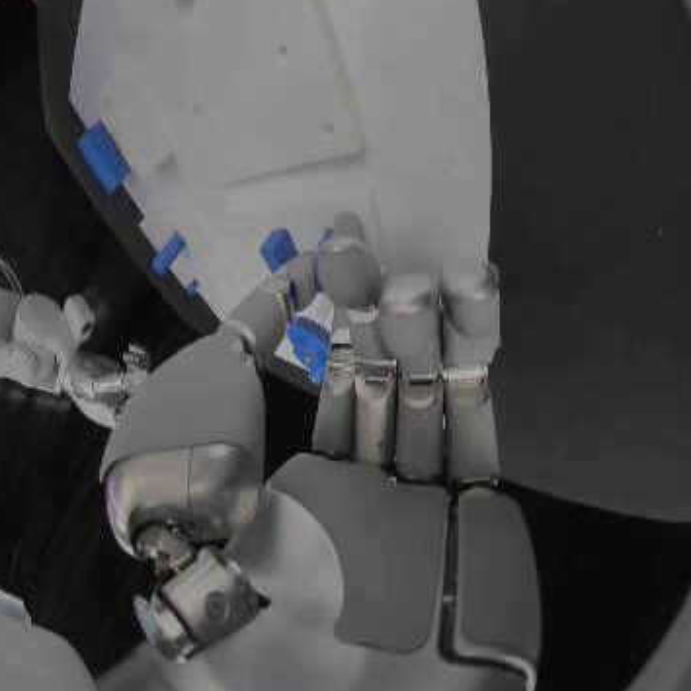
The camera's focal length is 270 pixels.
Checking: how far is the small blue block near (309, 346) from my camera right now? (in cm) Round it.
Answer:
24
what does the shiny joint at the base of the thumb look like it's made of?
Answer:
silvery metal
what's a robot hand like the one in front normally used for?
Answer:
gripping and handling objects
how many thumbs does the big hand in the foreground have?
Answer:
one
